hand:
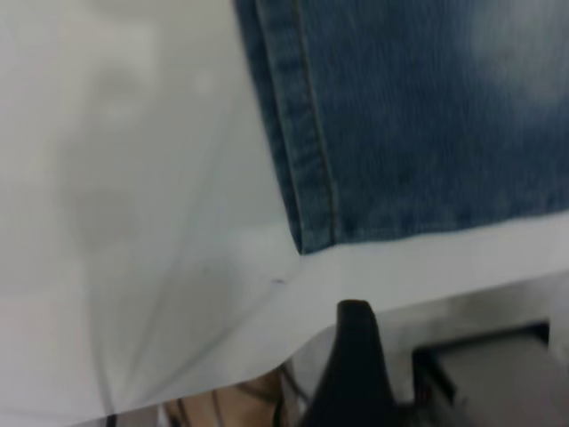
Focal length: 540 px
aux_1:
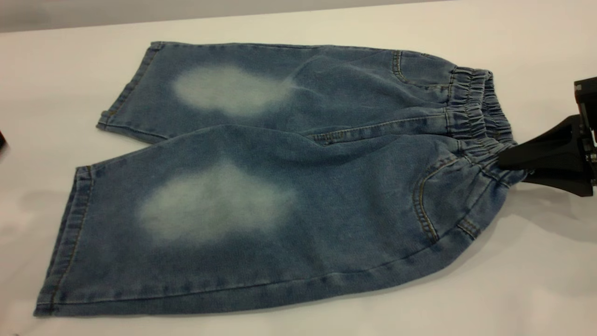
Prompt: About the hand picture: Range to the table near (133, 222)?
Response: Roughly 26.7 cm.

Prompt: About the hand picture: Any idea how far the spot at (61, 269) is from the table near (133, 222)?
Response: Roughly 4.2 cm.

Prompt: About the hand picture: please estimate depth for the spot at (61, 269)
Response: Roughly 26.7 cm.

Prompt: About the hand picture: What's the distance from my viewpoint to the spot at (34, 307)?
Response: Roughly 27.1 cm.

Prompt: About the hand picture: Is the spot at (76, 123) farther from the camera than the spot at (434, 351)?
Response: No.

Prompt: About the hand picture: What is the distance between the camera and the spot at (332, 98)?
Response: Roughly 25.7 cm.

